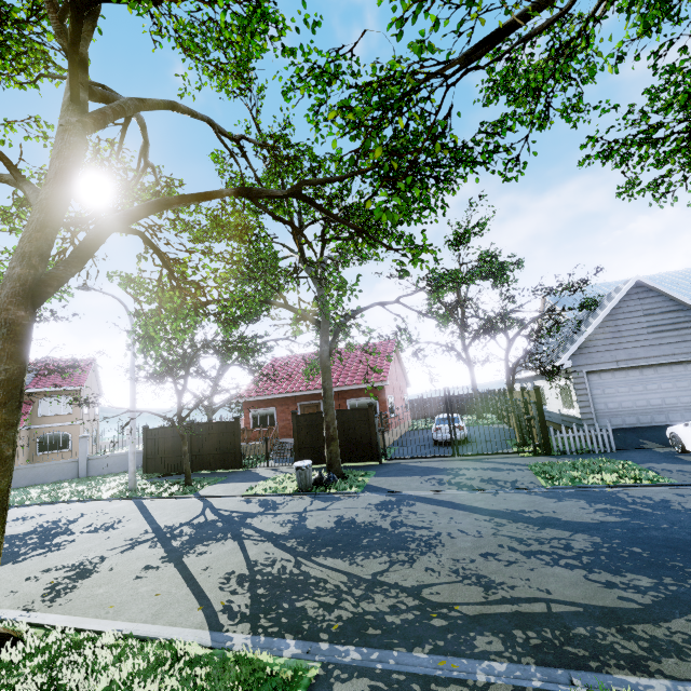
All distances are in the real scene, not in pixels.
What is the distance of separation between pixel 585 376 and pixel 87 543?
59.9ft

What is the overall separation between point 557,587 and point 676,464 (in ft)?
28.3

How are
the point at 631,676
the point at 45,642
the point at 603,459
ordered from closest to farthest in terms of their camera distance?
the point at 631,676 < the point at 45,642 < the point at 603,459

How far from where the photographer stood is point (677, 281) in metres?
23.2

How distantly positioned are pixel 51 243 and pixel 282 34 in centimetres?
575

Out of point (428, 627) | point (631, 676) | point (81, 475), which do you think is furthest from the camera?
point (81, 475)

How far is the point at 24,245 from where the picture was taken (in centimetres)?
518

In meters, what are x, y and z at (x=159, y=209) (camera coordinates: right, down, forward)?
(-3.35, -2.44, 6.22)

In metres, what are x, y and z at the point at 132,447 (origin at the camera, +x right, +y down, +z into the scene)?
(-9.28, 4.44, 15.04)

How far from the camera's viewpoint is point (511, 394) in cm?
1573

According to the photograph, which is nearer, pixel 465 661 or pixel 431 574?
pixel 465 661

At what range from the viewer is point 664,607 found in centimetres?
425

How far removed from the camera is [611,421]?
47.2 ft

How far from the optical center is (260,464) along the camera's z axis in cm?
1695

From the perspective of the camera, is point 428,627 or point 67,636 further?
point 67,636

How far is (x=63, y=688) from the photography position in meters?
3.88

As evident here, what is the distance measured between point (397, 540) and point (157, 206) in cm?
786

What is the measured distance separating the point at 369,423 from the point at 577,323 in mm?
11947

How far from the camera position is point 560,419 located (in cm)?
1762

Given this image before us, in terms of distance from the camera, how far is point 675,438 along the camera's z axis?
1135 cm

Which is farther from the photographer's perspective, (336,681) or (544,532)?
(544,532)

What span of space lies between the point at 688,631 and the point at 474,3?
26.1 ft

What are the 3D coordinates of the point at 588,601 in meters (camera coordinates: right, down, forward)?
(3.17, 3.34, 4.50)
